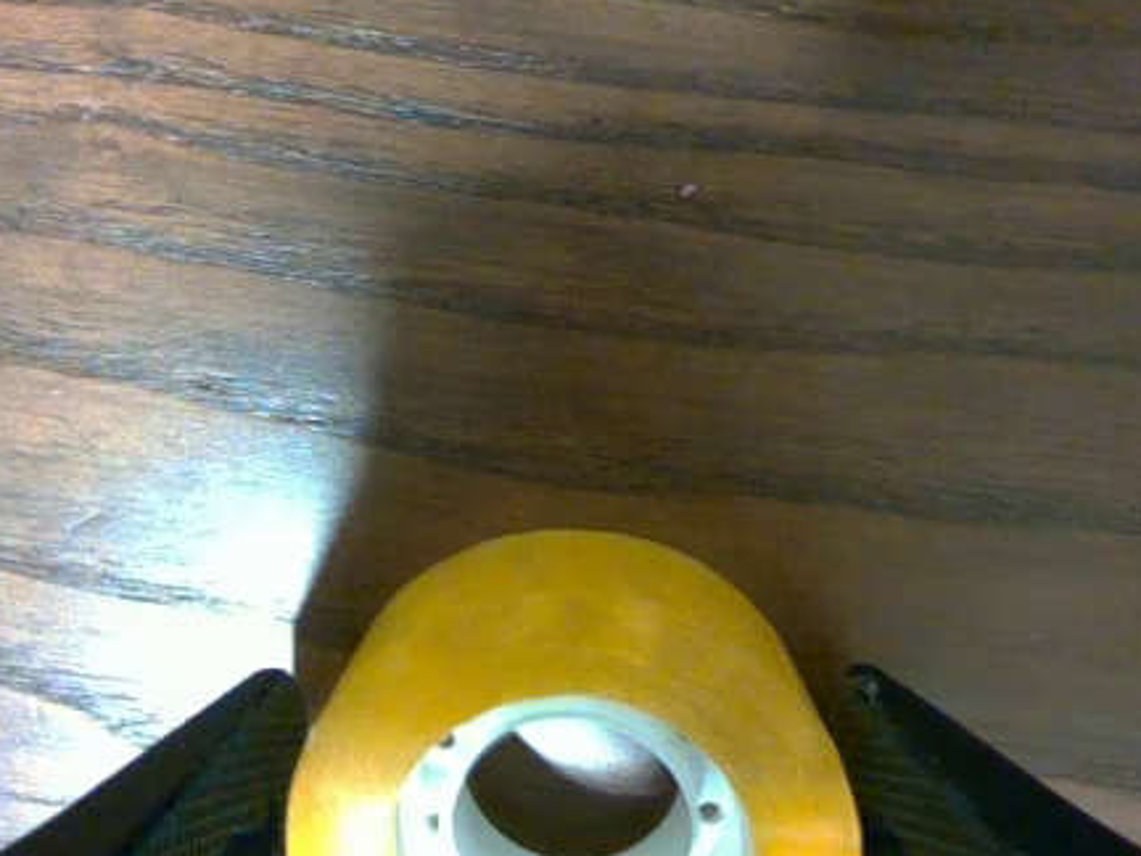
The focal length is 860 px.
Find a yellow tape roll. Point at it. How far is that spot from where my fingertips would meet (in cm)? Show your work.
Where the fingertips would meet: at (555, 736), depth: about 9.5 cm
Yellow tape roll: at (561, 622), depth: about 7.9 cm
Forward = object depth - fingertip depth = 7.9 - 9.5 = -1.6 cm
Right of the fingertips: about 0.1 cm
Down from the fingertips: about -1.6 cm
Total distance = sqrt(forward^2 + right^2 + down^2) = sqrt((-1.6)^2 + 0.1^2 + (-1.6)^2) = 2.3 cm
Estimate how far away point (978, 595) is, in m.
0.095
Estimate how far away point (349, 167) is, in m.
0.088
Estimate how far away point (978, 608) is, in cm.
9.5
